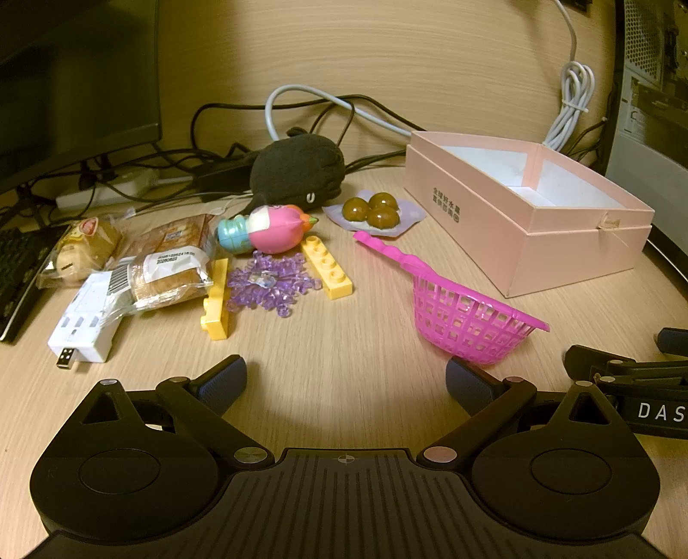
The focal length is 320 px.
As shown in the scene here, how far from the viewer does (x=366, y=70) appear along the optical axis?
1.085 feet

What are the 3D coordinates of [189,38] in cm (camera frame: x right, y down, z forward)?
(-19.7, -31.3, 28.3)

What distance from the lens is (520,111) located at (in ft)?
1.156

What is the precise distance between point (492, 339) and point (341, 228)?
0.175 m

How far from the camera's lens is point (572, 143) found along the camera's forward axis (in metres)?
0.348

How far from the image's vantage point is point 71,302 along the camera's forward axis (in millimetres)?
169

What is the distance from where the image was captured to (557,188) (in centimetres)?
32.9

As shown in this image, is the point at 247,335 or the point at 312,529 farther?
the point at 247,335

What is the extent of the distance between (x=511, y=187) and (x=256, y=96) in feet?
1.139

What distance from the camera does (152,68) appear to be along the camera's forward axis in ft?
0.656

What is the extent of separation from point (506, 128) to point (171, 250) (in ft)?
1.407

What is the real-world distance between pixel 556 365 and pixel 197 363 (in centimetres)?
20.5

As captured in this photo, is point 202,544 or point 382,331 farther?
point 382,331

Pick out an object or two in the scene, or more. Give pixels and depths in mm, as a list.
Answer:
- magenta plastic strainer (468,318): 126 mm
- black plush (297,171): 265 mm

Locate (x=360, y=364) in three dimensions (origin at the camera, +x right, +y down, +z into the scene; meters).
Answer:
(0.008, 0.041, 0.164)

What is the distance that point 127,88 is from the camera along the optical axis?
0.674 feet

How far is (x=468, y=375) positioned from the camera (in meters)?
0.118

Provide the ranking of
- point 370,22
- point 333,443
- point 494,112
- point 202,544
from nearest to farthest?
point 202,544, point 333,443, point 370,22, point 494,112
